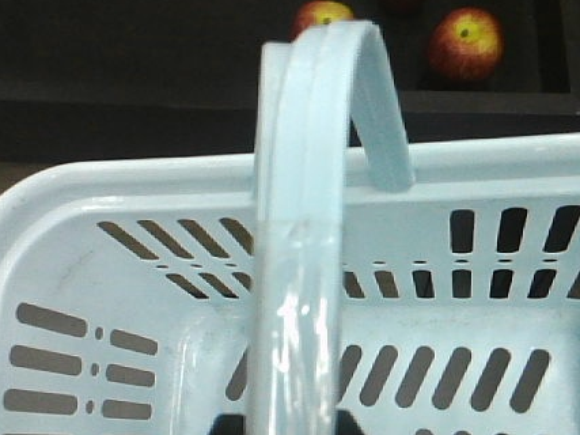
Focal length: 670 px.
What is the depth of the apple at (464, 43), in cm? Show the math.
True size ≈ 6.9 cm
Opposite edges: (435, 29), (499, 61)
Size in pixels = sqrt((499 - 435)^2 + (61 - 29)^2) = 72 px
Depth = focal length * true size / size in pixels = 670 * 6.9 / 72 = 64.2 cm
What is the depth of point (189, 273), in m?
0.318
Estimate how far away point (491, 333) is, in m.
0.328
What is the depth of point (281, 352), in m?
0.100
